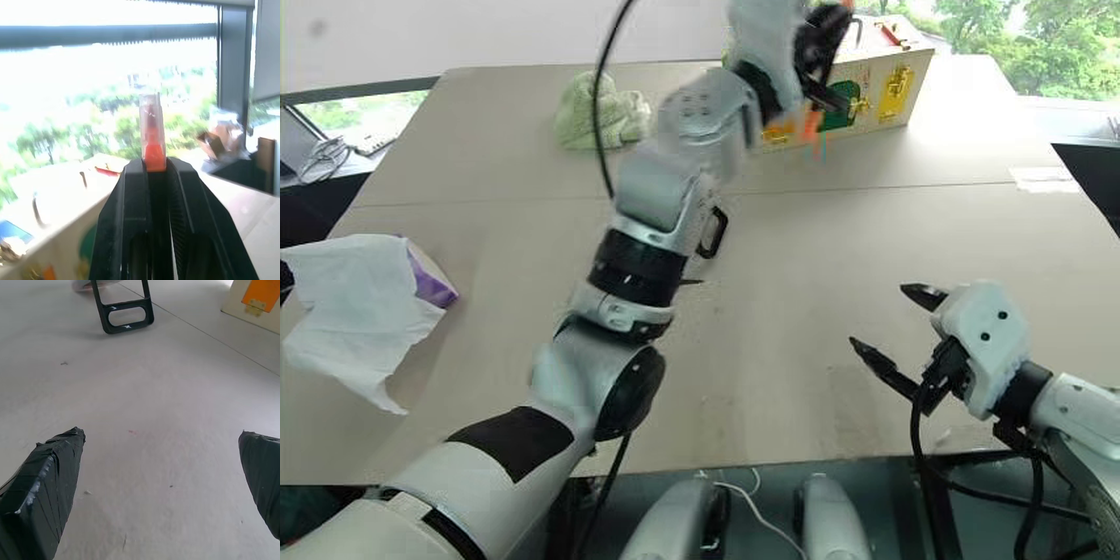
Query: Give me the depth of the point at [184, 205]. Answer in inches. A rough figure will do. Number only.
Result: 3
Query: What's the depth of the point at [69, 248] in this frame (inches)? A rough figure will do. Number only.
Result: 11
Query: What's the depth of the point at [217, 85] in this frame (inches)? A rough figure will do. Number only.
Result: 45
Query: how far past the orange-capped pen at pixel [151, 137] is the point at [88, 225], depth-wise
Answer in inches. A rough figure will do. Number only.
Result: 8
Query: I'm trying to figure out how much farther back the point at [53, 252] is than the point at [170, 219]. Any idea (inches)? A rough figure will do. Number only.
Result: 7
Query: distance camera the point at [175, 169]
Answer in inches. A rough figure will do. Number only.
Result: 3
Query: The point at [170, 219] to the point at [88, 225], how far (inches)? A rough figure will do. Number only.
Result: 10
